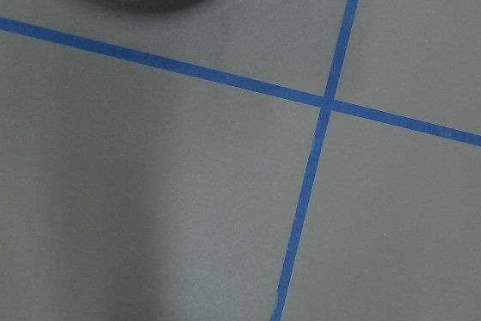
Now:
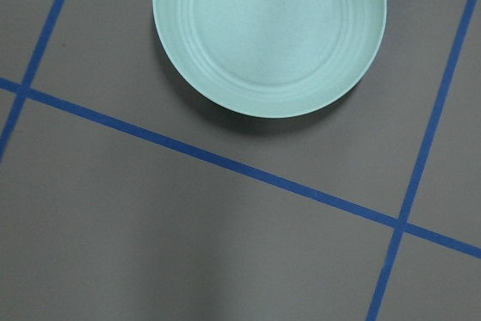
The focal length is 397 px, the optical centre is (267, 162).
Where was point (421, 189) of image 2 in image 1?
[347, 61]
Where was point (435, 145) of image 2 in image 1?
[360, 8]
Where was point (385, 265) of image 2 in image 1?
[313, 149]
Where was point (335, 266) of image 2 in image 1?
[259, 156]
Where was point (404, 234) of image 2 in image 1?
[332, 112]
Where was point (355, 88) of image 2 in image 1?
out of view
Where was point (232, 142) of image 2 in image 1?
[122, 26]
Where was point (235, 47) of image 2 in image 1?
out of view
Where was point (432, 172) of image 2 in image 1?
[358, 40]
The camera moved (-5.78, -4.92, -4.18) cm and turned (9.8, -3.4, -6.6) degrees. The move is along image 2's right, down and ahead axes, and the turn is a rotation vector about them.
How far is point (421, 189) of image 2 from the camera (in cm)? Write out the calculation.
Match in image 1: (347, 61)
Lens distortion: small
With the camera's turn undone = (347, 61) rotated by (-9.8, 3.4, 6.6) degrees = (377, 141)
Parallax in y = 141 − 189 = -48 px
Pixels from centre = 141 − 162 = -21 px
Depth = (focal length × move down − pixels from centre × move ahead) / parallax = (397 × (-4.92) − (-21) × (-4.18)) / (-48) = (-1953.24 − 87.78) / (-48) = -2041.02 / (-48) = 42.5 cm
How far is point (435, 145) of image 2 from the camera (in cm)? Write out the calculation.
Match in image 1: (360, 8)
Lens distortion: small
With the camera's turn undone = (360, 8) rotated by (-9.8, 3.4, 6.6) degrees = (393, 92)
Parallax in y = 92 − 145 = -53 px
Pixels from centre = 92 − 162 = -70 px
Depth = (focal length × move down − pixels from centre × move ahead) / parallax = (397 × (-4.92) − (-70) × (-4.18)) / (-53) = (-1953.24 − 292.6) / (-53) = -2245.84 / (-53) = 42.4 cm
